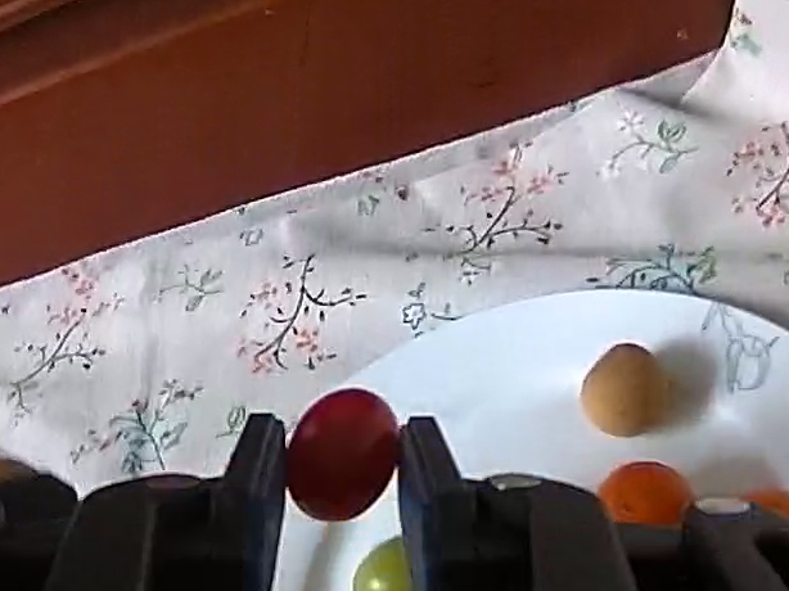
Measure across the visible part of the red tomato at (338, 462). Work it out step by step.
Real size ≈ 2.0 cm
Endpoints: (312, 515), (373, 393)
Size in pixels = √((373 - 312)² + (515 - 393)²) = 136 px
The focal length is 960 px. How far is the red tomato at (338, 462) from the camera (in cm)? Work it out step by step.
Distance from the camera = focal length × real size / size in pixels = 960 × 2.0 / 136 = 14.1 cm
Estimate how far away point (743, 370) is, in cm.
27.2
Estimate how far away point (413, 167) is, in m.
0.418
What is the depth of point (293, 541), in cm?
28.8
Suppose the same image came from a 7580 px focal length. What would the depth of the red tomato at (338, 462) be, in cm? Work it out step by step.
Distance from the camera = focal length × real size / size in pixels = 7580 × 2.0 / 136 = 111.5 cm
